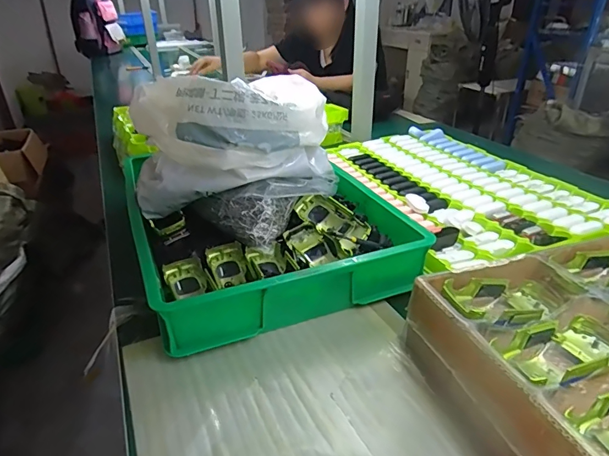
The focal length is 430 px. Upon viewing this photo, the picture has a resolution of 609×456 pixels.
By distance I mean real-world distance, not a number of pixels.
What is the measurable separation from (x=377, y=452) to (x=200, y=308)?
0.743 ft

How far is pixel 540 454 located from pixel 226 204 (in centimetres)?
47.1

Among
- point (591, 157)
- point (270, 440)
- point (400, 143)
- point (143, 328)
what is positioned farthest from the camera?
point (591, 157)

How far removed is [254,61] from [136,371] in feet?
5.416

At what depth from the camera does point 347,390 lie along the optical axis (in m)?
0.450

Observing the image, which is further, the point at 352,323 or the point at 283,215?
the point at 283,215

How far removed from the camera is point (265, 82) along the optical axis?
2.625 feet

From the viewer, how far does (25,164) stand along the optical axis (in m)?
2.231

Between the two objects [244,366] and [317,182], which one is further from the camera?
[317,182]

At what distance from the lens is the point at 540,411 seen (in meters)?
0.316

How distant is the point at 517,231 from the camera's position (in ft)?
2.345

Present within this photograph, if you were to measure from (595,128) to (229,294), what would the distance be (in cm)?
241.0

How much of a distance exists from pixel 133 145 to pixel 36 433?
40.50 inches

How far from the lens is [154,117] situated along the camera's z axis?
626 mm

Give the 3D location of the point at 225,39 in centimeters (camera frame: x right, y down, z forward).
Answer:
(-16.6, -39.1, 89.6)

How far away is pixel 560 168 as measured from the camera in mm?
2135

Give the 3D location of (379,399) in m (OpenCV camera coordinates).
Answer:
(0.077, 0.177, 0.442)

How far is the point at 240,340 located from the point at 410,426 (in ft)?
0.691

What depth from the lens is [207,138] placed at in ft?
1.905

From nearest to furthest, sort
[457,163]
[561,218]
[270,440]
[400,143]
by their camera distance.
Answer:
[270,440]
[561,218]
[457,163]
[400,143]

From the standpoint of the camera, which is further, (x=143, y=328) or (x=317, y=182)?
(x=317, y=182)

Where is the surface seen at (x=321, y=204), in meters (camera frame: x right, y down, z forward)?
(0.027, -0.039, 0.704)

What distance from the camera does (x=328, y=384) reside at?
0.454m
